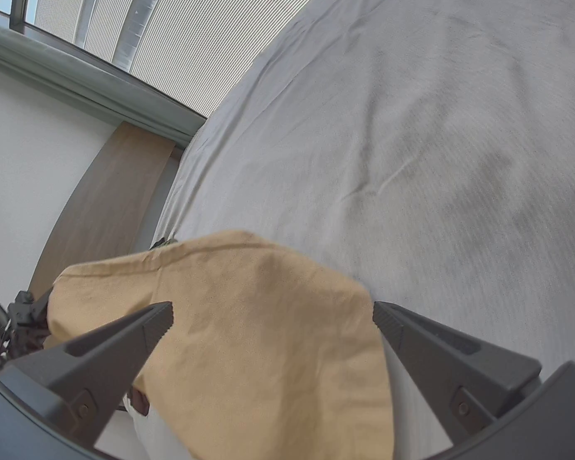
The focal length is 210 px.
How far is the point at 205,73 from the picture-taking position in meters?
0.946

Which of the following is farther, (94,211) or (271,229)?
(94,211)

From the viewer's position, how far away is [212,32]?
29.60 inches

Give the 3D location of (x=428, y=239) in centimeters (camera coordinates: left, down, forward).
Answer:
(-8.5, 0.8, 11.9)

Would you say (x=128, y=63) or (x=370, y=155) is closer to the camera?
(x=370, y=155)

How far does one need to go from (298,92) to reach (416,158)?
0.261m

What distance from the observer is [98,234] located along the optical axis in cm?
79.8

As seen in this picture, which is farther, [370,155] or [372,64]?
[372,64]

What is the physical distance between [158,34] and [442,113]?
1.338 metres

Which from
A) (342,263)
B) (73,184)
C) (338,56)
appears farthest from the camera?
(73,184)

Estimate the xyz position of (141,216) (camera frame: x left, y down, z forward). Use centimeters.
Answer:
(75.4, -5.1, 97.1)

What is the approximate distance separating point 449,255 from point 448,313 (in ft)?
0.104

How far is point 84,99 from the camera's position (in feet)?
2.678

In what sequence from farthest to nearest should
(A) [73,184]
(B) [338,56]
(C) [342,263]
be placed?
(A) [73,184] → (B) [338,56] → (C) [342,263]

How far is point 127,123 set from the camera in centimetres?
104.3

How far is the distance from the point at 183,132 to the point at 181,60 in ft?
1.449

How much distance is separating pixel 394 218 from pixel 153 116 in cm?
140.0

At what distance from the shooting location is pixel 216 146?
572mm

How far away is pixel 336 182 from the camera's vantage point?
192 millimetres

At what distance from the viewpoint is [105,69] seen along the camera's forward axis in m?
0.750

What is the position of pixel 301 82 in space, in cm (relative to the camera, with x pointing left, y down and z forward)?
(-2.8, -24.8, 31.5)

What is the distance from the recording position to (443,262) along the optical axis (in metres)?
0.109

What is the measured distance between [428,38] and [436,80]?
0.227ft
